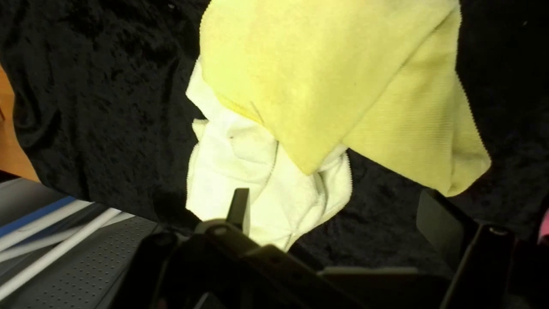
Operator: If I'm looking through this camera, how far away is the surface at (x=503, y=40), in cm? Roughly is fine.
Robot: 22 centimeters.
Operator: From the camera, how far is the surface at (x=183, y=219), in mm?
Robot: 393 millimeters.
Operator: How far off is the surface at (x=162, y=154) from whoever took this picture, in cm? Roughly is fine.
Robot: 38 centimeters.
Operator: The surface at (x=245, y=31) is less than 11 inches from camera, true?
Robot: Yes.
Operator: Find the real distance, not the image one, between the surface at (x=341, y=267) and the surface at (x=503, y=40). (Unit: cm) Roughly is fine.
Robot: 27 centimeters.
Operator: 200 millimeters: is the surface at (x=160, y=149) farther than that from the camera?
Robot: Yes.
